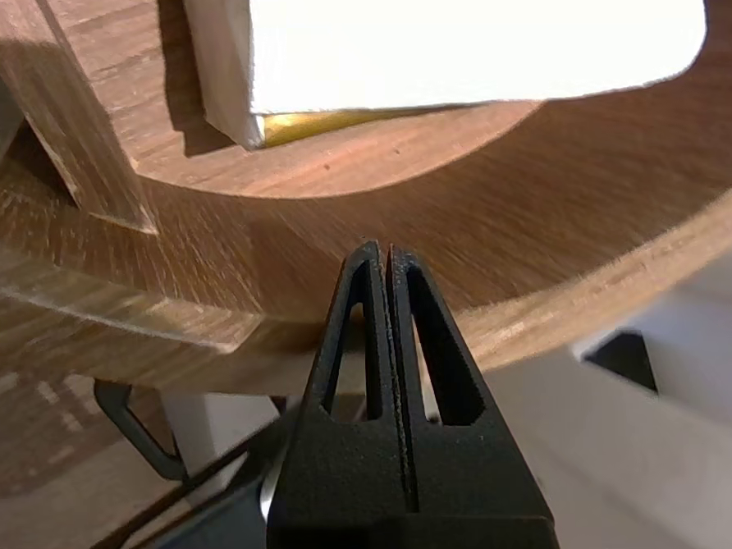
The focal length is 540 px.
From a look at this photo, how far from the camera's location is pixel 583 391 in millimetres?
217

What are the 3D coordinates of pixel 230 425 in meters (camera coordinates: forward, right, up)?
(0.511, -0.134, -0.148)

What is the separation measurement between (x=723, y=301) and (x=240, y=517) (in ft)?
0.778

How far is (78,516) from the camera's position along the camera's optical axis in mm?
779

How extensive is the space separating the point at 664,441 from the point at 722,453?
0.016 meters

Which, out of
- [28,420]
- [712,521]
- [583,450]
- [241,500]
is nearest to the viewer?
[712,521]

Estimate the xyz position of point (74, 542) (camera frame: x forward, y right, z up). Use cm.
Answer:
(78.7, -45.2, -41.5)

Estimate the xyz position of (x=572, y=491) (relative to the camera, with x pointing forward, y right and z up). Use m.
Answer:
(0.196, 0.075, -0.080)

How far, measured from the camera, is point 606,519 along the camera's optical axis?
18.2cm

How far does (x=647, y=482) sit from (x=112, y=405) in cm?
46.6

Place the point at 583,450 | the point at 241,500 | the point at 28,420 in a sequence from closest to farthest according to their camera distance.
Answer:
the point at 583,450 < the point at 241,500 < the point at 28,420

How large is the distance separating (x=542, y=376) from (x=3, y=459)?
2.512ft

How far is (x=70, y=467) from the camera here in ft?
2.440

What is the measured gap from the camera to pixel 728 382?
260mm

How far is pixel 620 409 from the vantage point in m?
0.202

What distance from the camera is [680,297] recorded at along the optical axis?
262 mm

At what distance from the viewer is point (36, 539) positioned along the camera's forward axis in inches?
29.87

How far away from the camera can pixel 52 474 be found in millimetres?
735

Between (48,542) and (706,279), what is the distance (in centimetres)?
91.3

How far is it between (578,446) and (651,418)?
0.089ft

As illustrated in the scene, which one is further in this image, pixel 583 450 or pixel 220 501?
pixel 220 501

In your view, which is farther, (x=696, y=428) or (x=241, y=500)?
(x=241, y=500)

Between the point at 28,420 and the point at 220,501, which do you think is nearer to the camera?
the point at 220,501
